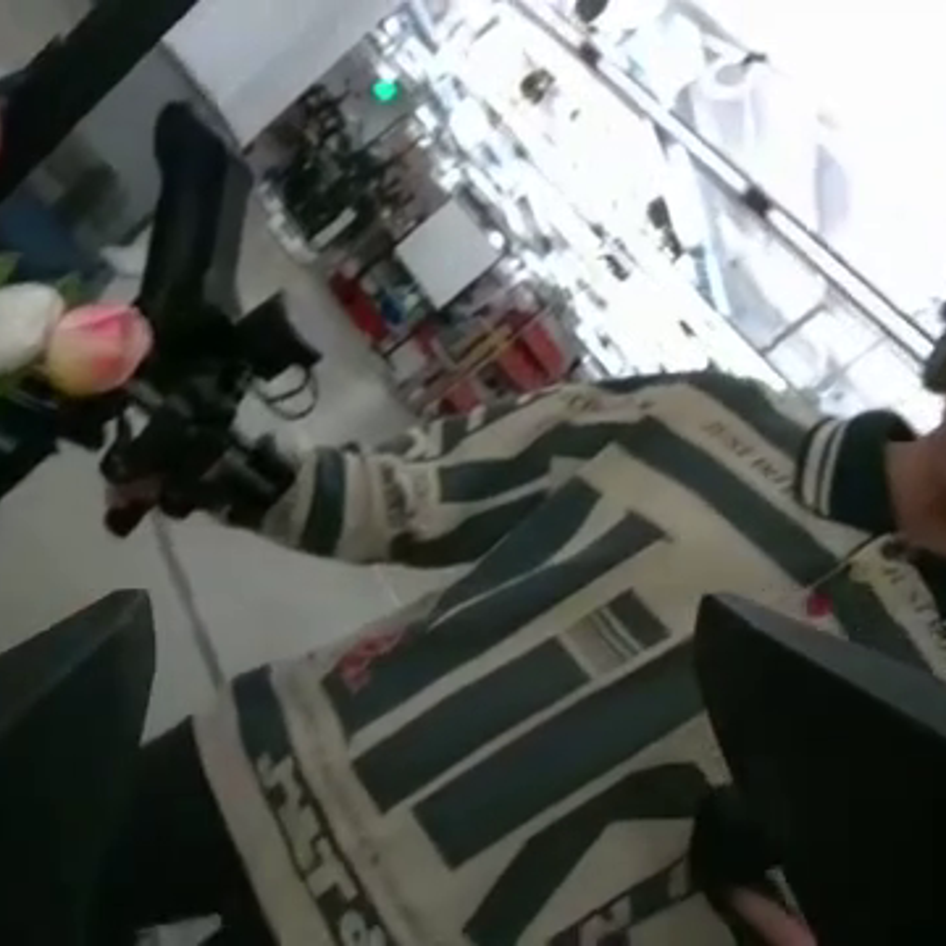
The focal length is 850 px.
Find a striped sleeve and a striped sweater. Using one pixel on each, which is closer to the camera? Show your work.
Striped sleeve: pixel (416, 500), depth: about 77.8 cm
Striped sweater: pixel (463, 765), depth: about 65.3 cm
Comparison: 65.3 < 77.8
Closer: striped sweater
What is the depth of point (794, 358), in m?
4.020
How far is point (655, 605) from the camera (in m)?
0.657
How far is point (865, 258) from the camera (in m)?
3.711
